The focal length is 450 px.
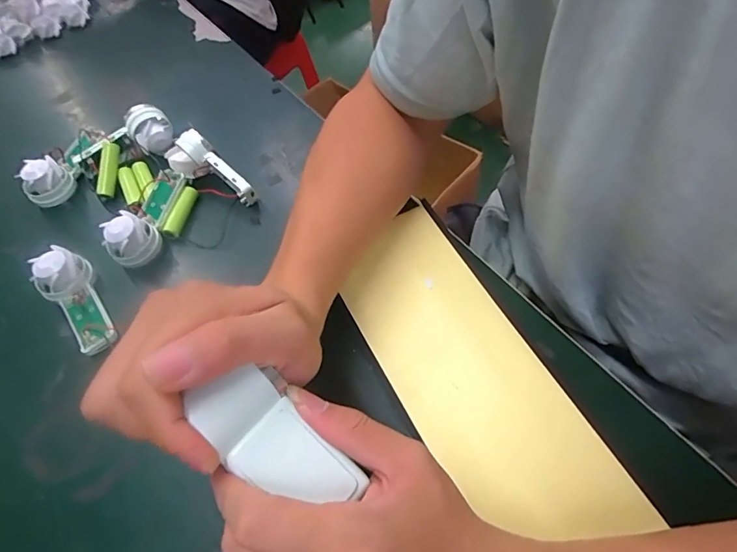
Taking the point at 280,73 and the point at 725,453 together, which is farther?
the point at 280,73

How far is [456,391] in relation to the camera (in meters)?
0.312

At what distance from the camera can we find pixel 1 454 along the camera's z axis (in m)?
0.301

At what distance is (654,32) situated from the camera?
200 mm

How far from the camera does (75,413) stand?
31.0 centimetres

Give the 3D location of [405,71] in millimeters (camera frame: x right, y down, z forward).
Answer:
(26, -142, 313)

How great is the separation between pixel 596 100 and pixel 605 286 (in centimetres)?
15.6

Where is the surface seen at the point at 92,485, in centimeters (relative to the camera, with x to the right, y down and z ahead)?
(-17.4, 13.2, 28.4)

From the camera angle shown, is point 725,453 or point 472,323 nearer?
point 472,323

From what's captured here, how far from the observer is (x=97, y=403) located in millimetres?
181

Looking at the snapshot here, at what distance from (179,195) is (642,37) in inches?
13.73

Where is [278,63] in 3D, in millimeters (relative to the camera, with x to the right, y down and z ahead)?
(-202, -477, 1010)

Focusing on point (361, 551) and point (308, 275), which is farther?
point (308, 275)

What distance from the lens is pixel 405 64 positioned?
310 millimetres

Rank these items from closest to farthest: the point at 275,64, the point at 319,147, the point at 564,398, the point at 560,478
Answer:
1. the point at 560,478
2. the point at 564,398
3. the point at 319,147
4. the point at 275,64

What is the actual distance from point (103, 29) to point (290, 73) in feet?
1.780

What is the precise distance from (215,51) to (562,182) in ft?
1.481

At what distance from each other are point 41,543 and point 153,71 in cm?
47.0

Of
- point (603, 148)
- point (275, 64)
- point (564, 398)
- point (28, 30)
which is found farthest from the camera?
point (275, 64)

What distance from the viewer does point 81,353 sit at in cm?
33.0

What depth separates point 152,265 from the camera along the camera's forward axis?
370mm

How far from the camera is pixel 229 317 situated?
198 millimetres

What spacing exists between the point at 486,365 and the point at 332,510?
179 millimetres
